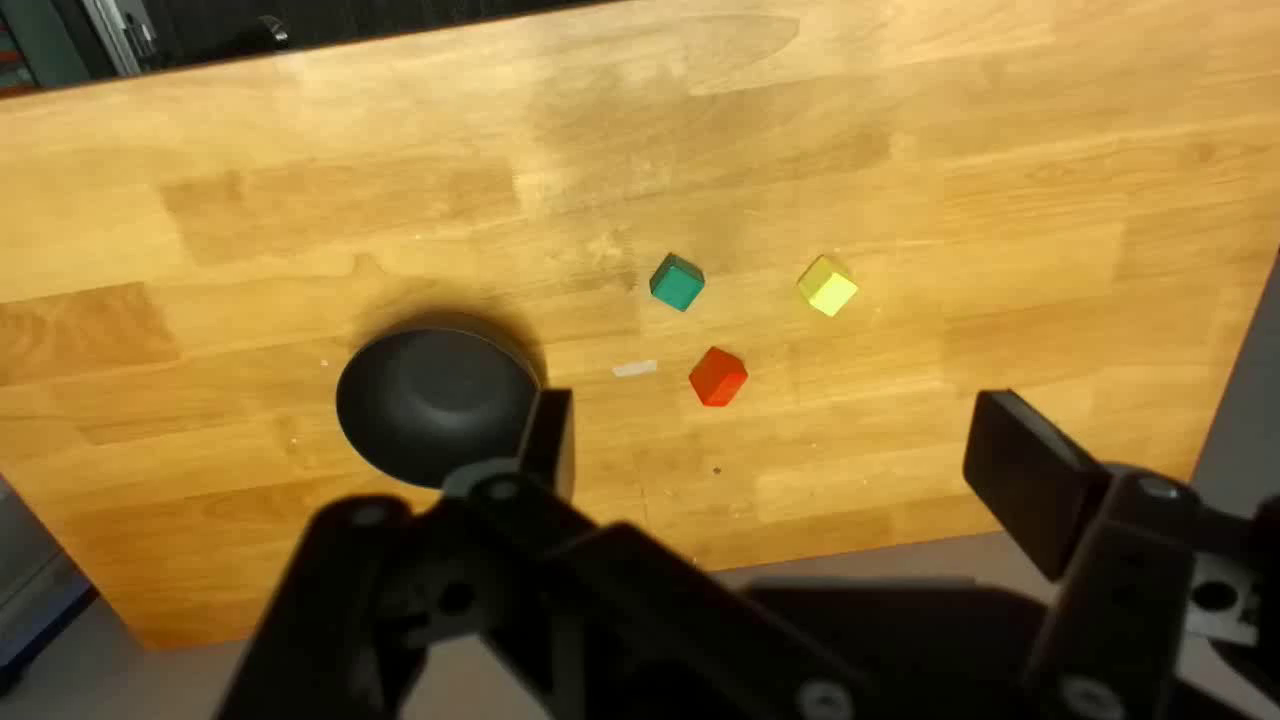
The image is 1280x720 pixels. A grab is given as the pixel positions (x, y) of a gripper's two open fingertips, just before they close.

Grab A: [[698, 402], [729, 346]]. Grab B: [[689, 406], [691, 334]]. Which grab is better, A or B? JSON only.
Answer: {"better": "A", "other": "slips"}

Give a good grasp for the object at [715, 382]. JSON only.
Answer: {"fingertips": [[683, 385], [756, 366]]}

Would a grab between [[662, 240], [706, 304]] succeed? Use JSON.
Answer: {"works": true}

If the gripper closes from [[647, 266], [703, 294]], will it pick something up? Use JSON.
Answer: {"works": true}

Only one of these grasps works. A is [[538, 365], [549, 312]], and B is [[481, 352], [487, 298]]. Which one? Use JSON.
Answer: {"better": "B", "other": "off_balance"}

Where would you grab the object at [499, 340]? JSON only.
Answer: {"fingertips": [[468, 289], [468, 347]]}

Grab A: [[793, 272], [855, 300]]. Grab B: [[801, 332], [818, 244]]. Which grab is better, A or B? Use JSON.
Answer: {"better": "A", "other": "slips"}

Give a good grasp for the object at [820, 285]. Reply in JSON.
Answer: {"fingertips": [[819, 329], [834, 240]]}

